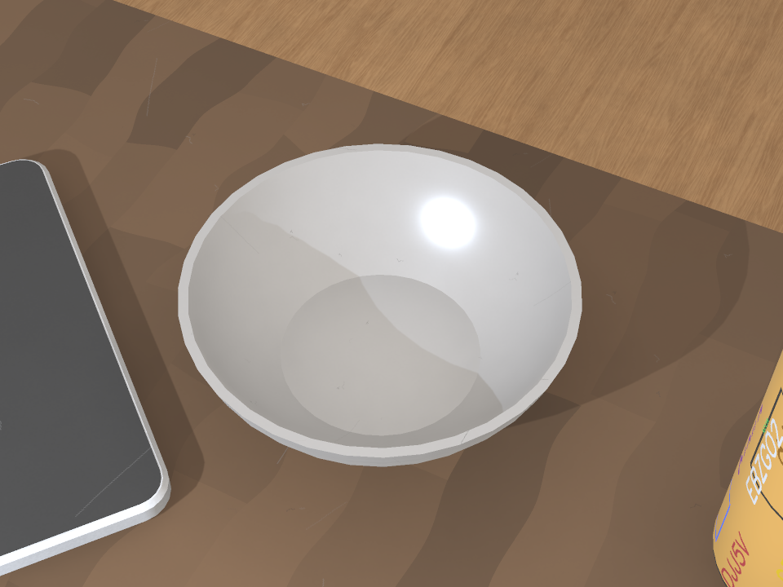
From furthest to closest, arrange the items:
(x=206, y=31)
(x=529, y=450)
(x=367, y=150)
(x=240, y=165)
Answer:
1. (x=206, y=31)
2. (x=240, y=165)
3. (x=367, y=150)
4. (x=529, y=450)

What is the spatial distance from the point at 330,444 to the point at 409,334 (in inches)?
2.89

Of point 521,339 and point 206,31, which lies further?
point 206,31

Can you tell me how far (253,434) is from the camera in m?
0.395

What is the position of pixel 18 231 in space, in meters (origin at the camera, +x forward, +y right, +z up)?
(0.436, -0.125, 0.021)

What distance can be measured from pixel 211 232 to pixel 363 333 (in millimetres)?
58

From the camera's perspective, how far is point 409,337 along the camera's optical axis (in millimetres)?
413

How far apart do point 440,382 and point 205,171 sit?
0.410 ft

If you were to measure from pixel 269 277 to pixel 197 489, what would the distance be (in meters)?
0.074

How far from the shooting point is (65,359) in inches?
15.83

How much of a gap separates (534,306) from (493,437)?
43 millimetres

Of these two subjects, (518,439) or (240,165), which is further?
(240,165)

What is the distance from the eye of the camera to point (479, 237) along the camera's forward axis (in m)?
0.421

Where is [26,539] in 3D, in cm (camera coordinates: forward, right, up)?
(36.3, -10.2, -6.9)

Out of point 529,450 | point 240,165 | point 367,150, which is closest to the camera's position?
point 529,450

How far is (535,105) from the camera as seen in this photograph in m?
1.745

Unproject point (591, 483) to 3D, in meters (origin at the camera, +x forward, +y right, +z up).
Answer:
(0.384, 0.059, -0.056)

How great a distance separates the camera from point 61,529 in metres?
0.365

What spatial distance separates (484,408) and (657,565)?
6.7cm

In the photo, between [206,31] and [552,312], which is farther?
[206,31]

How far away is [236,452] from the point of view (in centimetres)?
39.1

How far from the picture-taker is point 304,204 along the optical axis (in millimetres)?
423

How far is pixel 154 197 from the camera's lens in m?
0.457
